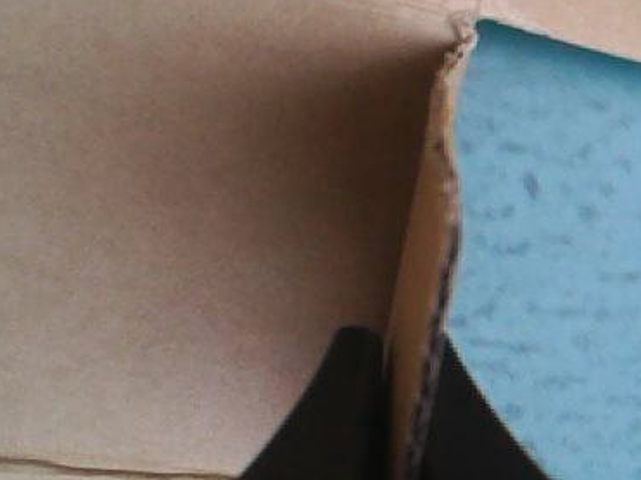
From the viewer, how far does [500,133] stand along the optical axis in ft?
0.581

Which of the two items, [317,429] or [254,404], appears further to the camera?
[254,404]

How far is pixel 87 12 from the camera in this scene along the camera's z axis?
15.5 cm

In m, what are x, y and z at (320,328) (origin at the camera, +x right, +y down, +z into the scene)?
(0.000, 0.018, 0.178)

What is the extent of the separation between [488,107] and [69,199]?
85mm

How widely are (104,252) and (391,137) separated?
60 mm

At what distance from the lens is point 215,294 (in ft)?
0.567

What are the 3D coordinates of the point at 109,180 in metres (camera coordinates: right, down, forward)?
(-0.039, -0.011, 0.164)

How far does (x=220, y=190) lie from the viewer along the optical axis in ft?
0.550

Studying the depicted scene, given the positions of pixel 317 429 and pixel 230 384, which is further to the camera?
pixel 230 384

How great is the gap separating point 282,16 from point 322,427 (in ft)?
0.304

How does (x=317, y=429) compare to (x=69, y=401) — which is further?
(x=69, y=401)

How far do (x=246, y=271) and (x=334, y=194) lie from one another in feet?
0.076

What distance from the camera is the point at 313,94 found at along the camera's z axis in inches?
6.52

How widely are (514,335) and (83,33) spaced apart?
109mm

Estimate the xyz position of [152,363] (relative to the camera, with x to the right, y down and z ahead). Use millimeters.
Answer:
(-33, 24, 175)

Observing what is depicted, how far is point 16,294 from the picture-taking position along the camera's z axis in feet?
0.546

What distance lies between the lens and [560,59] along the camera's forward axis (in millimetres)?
176

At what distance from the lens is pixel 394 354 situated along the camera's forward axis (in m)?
0.111

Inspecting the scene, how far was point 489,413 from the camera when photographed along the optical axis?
96mm
